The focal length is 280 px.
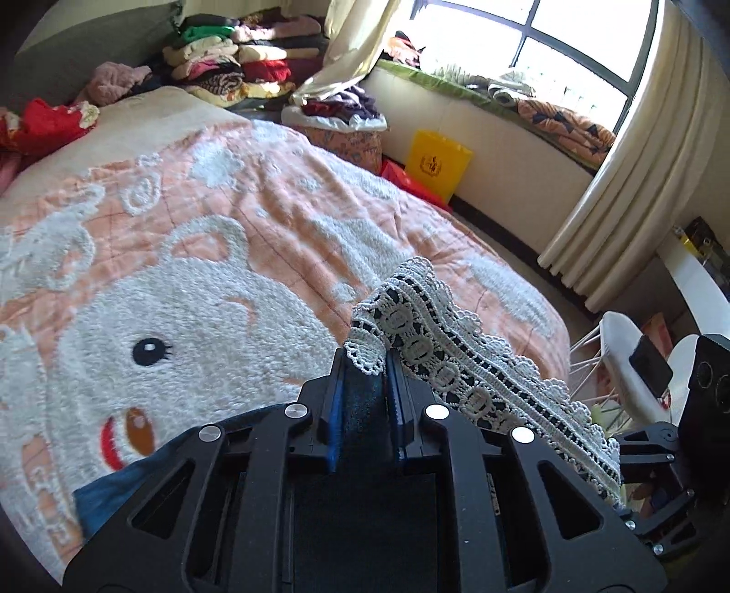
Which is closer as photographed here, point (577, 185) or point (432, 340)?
point (432, 340)

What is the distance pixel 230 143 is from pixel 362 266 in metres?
0.379

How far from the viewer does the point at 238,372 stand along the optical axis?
17.3 centimetres

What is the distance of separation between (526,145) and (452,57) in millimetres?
765

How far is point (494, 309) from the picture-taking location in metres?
0.296

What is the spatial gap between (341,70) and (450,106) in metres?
0.618

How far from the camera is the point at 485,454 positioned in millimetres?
61

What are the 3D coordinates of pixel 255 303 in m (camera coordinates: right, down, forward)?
(-0.089, 0.010, 0.217)

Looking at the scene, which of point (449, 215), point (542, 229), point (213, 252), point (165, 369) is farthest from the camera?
point (542, 229)

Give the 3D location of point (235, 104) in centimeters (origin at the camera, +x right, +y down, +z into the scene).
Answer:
(-65.4, -94.9, 108.7)

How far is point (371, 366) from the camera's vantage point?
0.334ft

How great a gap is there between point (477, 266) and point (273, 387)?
0.280m

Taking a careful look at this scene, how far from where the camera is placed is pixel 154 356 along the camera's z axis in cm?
16.2

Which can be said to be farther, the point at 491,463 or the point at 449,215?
the point at 449,215

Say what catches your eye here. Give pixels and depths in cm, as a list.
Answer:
- pants (360, 410): 9.6 cm
- blanket (182, 255): 23.0 cm

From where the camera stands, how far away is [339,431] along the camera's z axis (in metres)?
0.078

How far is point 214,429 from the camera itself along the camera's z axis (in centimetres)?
6.2

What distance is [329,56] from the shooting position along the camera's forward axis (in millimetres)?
1186
